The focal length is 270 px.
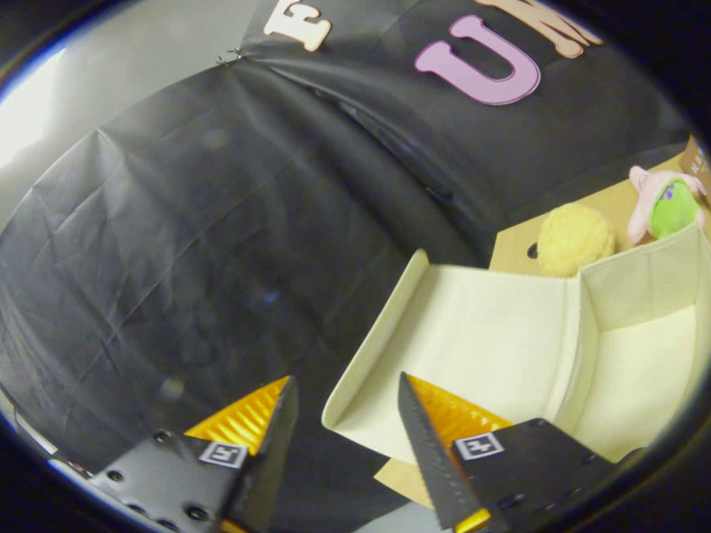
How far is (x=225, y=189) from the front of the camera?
1.946 ft

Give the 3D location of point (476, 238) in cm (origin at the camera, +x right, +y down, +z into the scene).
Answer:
(42.6, -11.3, 86.3)

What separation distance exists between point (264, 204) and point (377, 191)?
1.091ft

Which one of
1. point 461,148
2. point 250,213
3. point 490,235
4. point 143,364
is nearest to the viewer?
point 143,364

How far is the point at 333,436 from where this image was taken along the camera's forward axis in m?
0.527

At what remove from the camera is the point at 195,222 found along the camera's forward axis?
1.786ft

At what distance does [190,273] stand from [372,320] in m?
0.458

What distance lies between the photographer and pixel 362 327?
2.107ft

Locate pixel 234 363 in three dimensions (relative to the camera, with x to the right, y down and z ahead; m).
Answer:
(-0.263, 0.242, 0.500)

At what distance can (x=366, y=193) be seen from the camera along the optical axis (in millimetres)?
764

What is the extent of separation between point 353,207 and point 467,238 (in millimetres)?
429

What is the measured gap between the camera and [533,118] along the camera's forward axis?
0.481 m

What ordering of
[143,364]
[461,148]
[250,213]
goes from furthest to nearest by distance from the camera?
[461,148], [250,213], [143,364]

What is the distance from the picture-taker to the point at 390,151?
814mm

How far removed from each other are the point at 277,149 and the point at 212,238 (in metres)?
0.357

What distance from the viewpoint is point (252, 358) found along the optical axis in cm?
51.9

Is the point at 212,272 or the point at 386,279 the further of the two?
the point at 386,279

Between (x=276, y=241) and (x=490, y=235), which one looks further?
(x=490, y=235)

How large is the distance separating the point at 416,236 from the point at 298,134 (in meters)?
0.514

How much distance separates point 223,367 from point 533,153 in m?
1.014

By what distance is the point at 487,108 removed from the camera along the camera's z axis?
0.549 metres

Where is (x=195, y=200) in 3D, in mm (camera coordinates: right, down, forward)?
(-394, -191, 556)
